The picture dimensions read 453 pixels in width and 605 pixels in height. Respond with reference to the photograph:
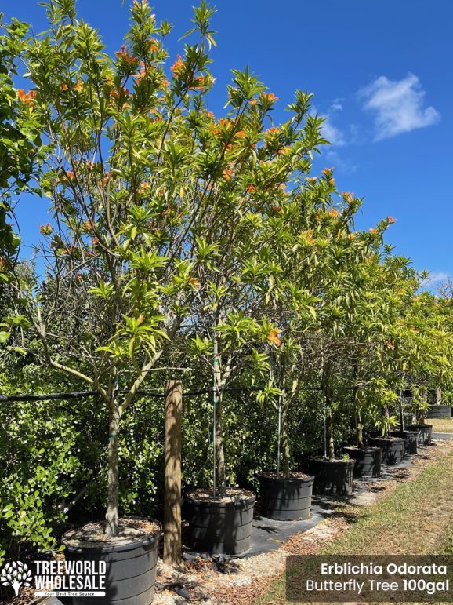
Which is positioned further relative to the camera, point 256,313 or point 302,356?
point 302,356

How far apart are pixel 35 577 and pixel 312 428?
507 cm

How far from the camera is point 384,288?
660 centimetres

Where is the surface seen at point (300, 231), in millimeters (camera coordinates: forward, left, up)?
(4787, -786, 748)

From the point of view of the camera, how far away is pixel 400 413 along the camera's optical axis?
10.9 meters

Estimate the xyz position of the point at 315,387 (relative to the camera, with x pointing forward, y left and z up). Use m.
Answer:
(7.87, -1.55, -1.47)

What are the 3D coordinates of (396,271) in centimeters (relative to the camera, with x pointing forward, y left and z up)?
(747, -281, 51)

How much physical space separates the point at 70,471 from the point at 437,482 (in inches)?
252

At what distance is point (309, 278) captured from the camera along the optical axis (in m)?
4.80

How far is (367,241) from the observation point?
5.18m

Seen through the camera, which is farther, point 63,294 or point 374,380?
point 374,380

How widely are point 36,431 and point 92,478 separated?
947mm

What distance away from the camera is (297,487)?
5453 millimetres

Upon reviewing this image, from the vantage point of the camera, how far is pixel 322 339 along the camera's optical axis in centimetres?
569

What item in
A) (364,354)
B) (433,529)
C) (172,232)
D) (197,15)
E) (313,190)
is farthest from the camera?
(364,354)

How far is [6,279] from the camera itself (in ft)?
8.75

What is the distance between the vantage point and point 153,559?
3330 millimetres

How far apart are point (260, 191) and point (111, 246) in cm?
121

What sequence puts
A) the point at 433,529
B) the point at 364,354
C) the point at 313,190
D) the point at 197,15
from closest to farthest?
the point at 197,15 < the point at 313,190 < the point at 433,529 < the point at 364,354

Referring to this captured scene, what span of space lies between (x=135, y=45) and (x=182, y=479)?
423 cm

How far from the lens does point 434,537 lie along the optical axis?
476 centimetres

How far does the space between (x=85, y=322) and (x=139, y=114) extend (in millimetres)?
1631

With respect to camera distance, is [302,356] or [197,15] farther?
[302,356]
